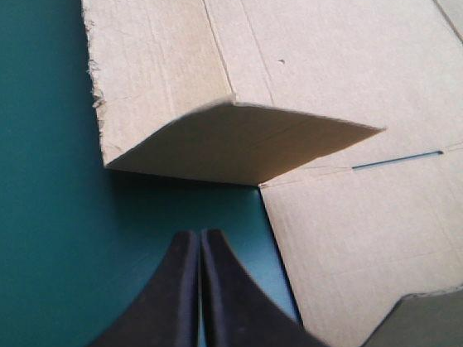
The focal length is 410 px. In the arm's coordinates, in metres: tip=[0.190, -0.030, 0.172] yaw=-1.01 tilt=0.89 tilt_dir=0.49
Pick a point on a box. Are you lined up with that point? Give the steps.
Box: at (237, 78)
Going straight down, the gripper lands at: (183, 316)
Gap right in the image ≈ 0.040 m
Gap up in the image ≈ 0.157 m
Image right, in the arm's axes = (cos(yaw), sin(yaw)) = (cos(-1.01), sin(-1.01)) = (0.532, -0.847)
Image up, in the arm's axes = (-sin(yaw), cos(yaw)) = (0.847, 0.532)
Move = gap right × image right + gap up × image up = 0.040 × (0.532, -0.847) + 0.157 × (0.847, 0.532) = (0.154, 0.050) m
Target = tip + move = (0.190, -0.030) + (0.154, 0.050) = (0.344, 0.020) m
Length of the move = √(0.154² + 0.050²) = 0.162 m
Lined up (within 0.02 m)? 0.162 ≥ 0.02, so no
